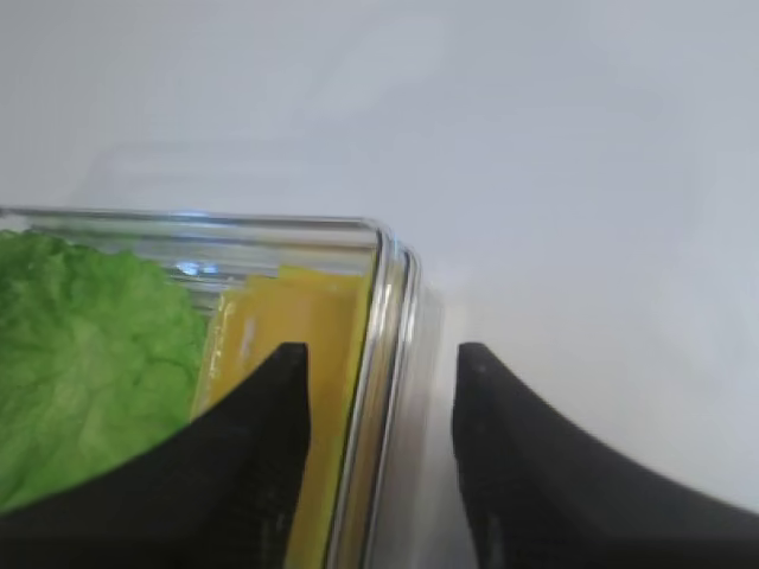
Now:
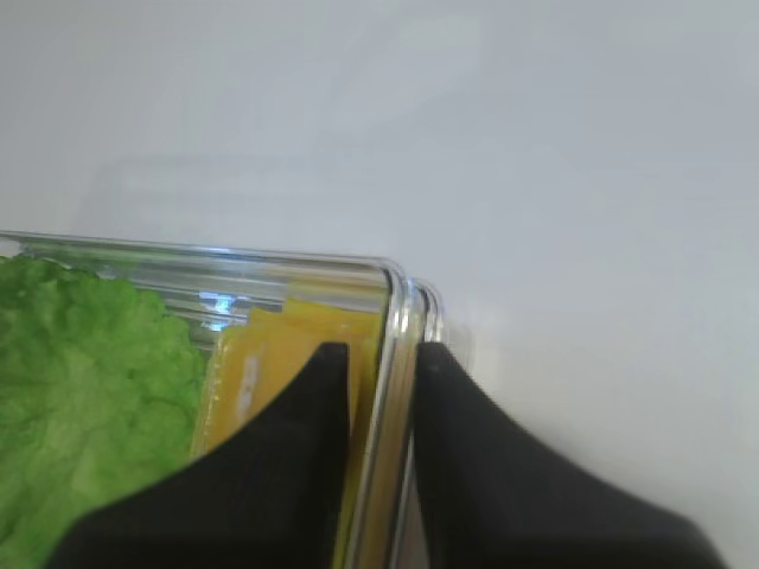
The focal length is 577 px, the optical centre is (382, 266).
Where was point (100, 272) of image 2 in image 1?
[104, 247]
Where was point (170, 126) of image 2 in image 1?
[162, 117]
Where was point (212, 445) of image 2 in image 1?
[215, 394]
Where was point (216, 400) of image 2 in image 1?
[218, 355]
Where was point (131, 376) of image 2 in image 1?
[134, 340]
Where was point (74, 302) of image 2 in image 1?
[79, 276]
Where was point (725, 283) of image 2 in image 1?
[651, 247]
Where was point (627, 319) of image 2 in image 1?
[573, 279]
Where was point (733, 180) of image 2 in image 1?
[658, 163]
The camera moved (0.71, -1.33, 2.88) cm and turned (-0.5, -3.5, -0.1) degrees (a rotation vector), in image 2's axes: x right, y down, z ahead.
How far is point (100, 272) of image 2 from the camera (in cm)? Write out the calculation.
Same point in image 1: (104, 247)
Lens distortion: small
Without the rotation = (104, 247) rotated by (0.5, 3.5, 0.1) degrees = (146, 242)
Parallax in x = 146 - 100 = 46 px
Pixels from centre = 146 - 382 = -236 px
Depth = (focal length * move right - pixels from centre * move ahead) / parallax = (577 * 0.71 - (-236) * 2.88) / 46 = (409.67 - (-679.68)) / 46 = 1089.35 / 46 = 23.7 cm
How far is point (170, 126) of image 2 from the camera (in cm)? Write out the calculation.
Same point in image 1: (162, 117)
Lens distortion: small
Without the rotation = (162, 117) rotated by (0.5, 3.5, 0.1) degrees = (201, 114)
Parallax in x = 201 - 170 = 31 px
Pixels from centre = 201 - 382 = -181 px
Depth = (focal length * move right - pixels from centre * move ahead) / parallax = (577 * 0.71 - (-181) * 2.88) / 31 = (409.67 - (-521.28)) / 31 = 930.95 / 31 = 30.0 cm
